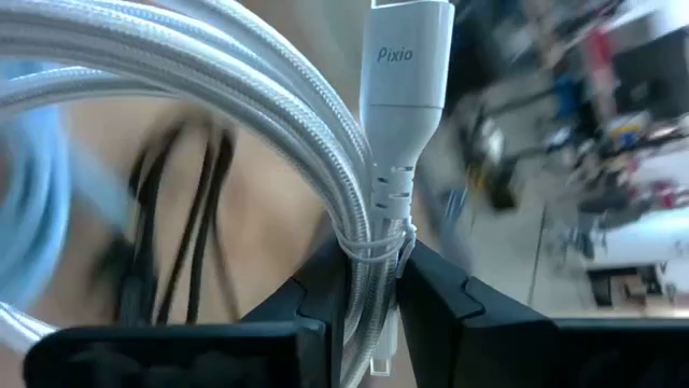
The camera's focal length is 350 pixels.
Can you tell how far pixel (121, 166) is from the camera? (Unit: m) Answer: around 0.207 m
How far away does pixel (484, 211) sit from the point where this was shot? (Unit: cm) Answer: around 296.9 cm
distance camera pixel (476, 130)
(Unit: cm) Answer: around 295.4 cm
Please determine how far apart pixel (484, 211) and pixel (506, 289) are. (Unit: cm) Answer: around 66.3 cm
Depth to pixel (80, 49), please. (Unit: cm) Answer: around 6.0 cm
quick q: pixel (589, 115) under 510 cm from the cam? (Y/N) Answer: Y
